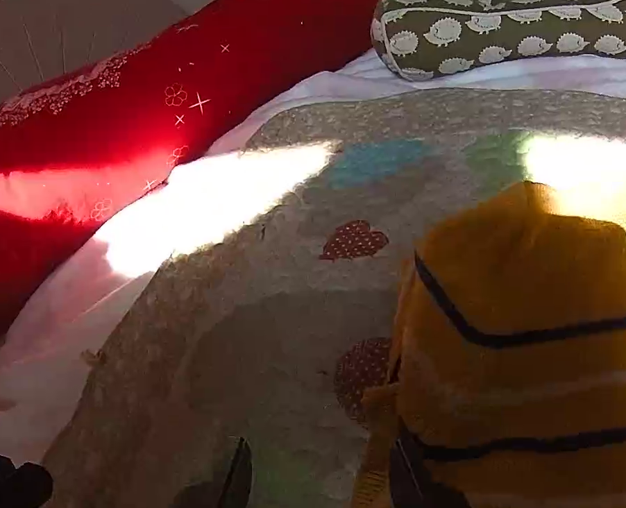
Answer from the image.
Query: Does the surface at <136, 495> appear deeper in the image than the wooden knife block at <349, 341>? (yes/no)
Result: Not in this picture
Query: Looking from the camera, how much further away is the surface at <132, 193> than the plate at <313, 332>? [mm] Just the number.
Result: Not in view
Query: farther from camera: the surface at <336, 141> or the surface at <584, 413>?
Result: surface at <336, 141>
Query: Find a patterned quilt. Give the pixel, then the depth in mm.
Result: <212, 360>, 281 mm
